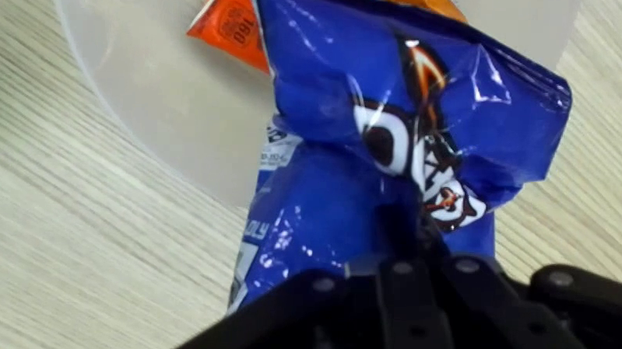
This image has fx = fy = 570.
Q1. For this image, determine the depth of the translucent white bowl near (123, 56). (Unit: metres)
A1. about 0.229 metres

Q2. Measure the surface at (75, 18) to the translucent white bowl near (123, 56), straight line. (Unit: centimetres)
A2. about 2.9 centimetres

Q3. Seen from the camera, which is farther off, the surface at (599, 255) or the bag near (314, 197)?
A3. the surface at (599, 255)

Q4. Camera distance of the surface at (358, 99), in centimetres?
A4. about 15.1 centimetres

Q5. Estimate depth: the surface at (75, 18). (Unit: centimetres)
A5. about 20.3 centimetres

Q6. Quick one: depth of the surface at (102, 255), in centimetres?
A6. about 31.9 centimetres

